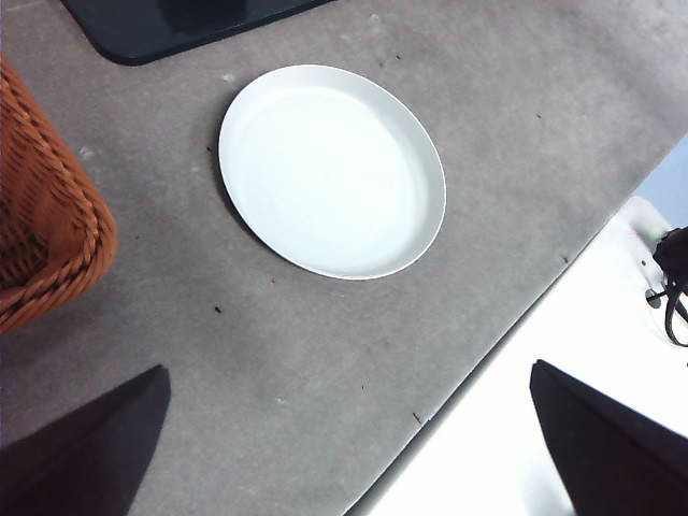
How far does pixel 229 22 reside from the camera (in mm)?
406

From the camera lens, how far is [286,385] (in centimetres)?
32.7

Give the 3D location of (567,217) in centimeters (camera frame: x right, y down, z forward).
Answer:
(21.3, -4.1, 48.5)

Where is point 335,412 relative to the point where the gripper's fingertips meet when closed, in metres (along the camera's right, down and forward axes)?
(-0.012, 0.075, 0.210)

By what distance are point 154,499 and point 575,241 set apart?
41.4 cm

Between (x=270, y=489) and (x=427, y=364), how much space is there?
0.142m

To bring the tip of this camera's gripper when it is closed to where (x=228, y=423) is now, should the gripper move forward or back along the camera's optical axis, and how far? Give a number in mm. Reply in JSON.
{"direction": "forward", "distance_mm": 182}

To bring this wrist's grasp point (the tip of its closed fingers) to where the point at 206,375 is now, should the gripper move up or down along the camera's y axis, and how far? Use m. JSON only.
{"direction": "down", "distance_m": 0.045}

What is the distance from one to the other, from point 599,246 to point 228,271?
0.364m

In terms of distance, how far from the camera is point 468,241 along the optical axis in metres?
0.428

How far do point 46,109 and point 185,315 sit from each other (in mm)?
169

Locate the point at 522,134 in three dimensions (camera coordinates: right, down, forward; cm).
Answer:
(17.6, -12.7, 50.3)

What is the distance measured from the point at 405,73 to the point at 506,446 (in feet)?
1.121

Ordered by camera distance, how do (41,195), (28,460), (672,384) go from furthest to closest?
(672,384)
(41,195)
(28,460)

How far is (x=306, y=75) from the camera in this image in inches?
15.95

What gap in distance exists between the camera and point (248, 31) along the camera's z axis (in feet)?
1.367

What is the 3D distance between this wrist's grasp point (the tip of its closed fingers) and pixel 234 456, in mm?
213

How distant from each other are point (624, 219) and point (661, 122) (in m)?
0.187

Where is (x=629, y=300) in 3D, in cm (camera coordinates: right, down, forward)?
(26.9, 4.1, 47.7)

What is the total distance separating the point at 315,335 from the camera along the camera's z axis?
13.63 inches

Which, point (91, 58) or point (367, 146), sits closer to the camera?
point (91, 58)

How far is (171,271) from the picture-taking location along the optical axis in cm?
32.4

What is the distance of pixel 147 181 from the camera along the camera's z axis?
1.112ft

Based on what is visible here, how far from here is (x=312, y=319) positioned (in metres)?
0.349

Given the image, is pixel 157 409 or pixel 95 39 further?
pixel 95 39

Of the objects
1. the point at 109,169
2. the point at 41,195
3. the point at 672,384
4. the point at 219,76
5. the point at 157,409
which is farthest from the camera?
the point at 672,384

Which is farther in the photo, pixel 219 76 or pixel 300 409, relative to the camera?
pixel 219 76
